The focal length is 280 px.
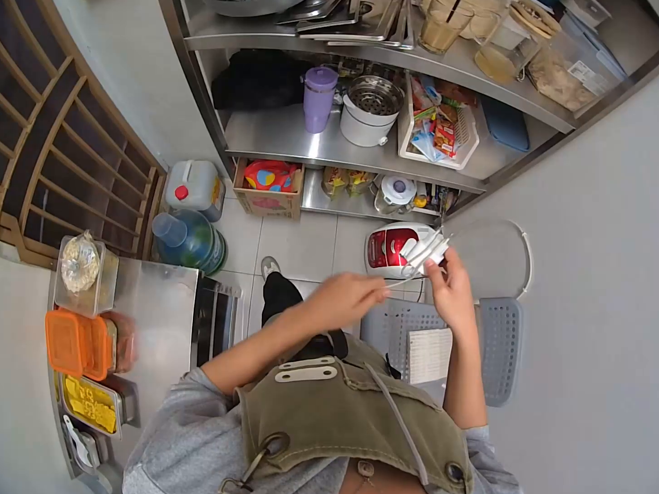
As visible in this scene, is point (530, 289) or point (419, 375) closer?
point (530, 289)

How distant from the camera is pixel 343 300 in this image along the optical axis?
366 millimetres

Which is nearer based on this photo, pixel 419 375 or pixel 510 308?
pixel 510 308

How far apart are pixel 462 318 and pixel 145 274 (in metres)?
0.739

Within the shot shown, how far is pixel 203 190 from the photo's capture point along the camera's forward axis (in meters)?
1.140

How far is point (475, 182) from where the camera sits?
0.903 meters

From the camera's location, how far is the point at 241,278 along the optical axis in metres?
1.378

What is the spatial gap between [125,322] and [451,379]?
2.652 ft

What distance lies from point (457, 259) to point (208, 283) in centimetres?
91.7

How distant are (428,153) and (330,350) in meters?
0.650

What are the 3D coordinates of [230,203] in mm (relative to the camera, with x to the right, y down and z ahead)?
(-563, -245, 1500)

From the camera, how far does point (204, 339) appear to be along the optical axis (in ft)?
3.007

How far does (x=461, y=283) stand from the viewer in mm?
338

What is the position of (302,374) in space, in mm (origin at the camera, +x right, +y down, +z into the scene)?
(-28, 131, 266)

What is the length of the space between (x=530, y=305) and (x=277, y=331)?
743mm

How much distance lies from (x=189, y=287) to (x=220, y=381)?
37.9cm

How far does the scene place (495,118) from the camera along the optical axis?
2.123 feet

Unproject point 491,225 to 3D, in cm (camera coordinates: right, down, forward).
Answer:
(58.1, -7.9, 87.9)

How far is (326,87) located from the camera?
66.4 cm

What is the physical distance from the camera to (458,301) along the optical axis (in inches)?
13.13
